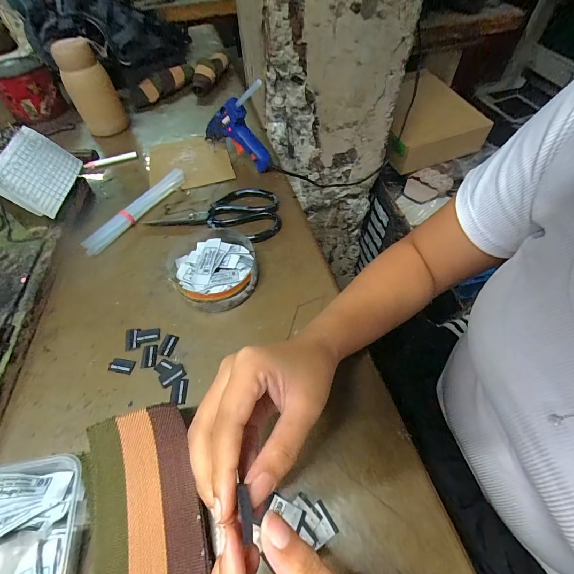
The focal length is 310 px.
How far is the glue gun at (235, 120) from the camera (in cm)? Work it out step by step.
Edges: (260, 79), (260, 173)
Actual size ≈ 14.3 cm
Size in the image = 173 - 79 = 94 px
Depth = focal length × actual size / size in the image = 310 × 14.3 / 94 = 47.2 cm
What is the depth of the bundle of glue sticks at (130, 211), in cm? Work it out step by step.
Edges: (85, 252), (183, 171)
Actual size ≈ 18.0 cm
Size in the image = √((183 - 85)² + (252 - 171)²) = 127 px
Depth = focal length × actual size / size in the image = 310 × 18.0 / 127 = 43.9 cm
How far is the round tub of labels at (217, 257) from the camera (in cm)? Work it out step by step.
Edges: (167, 270), (258, 270)
Actual size ≈ 10.8 cm
Size in the image = 258 - 167 = 91 px
Depth = focal length × actual size / size in the image = 310 × 10.8 / 91 = 36.8 cm
